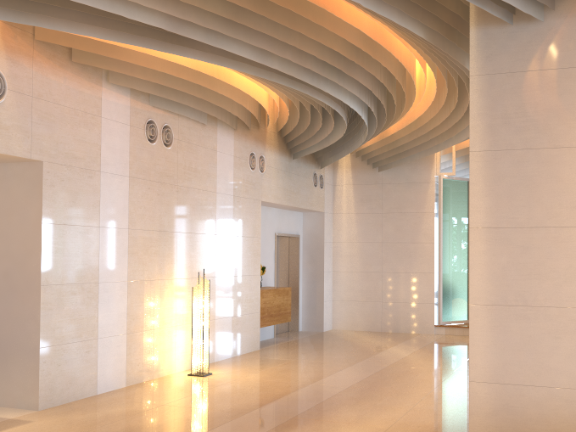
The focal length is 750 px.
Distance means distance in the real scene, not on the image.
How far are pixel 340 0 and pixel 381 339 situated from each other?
9040 millimetres

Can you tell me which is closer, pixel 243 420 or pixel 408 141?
pixel 243 420

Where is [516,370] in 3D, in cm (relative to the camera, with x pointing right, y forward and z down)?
(181, 600, 123)

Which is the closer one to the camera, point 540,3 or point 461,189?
point 540,3

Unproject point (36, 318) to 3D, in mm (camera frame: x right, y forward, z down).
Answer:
(-2621, 7766, 1071)

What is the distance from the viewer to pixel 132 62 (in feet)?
28.4

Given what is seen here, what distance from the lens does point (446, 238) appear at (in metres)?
16.3

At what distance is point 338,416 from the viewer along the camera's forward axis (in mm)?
7655

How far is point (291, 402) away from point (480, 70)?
419 cm

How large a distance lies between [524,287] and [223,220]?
21.3 feet

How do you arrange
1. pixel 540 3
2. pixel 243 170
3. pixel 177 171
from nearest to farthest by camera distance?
pixel 540 3 < pixel 177 171 < pixel 243 170

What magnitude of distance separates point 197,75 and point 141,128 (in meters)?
1.00

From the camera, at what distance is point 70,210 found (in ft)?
27.1

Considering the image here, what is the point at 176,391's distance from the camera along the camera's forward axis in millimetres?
8910

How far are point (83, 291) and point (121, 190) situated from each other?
55.4 inches

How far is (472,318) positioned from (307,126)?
22.1 feet

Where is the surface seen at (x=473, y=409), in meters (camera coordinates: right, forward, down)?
(1.50, 6.10, 1.57)

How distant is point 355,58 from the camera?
825 cm

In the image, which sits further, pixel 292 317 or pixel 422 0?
pixel 292 317

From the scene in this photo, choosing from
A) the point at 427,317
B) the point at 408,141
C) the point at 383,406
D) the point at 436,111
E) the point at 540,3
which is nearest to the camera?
the point at 540,3

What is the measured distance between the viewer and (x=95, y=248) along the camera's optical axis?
341 inches

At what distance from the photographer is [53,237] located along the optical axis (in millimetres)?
7973

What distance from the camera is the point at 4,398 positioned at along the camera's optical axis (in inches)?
310
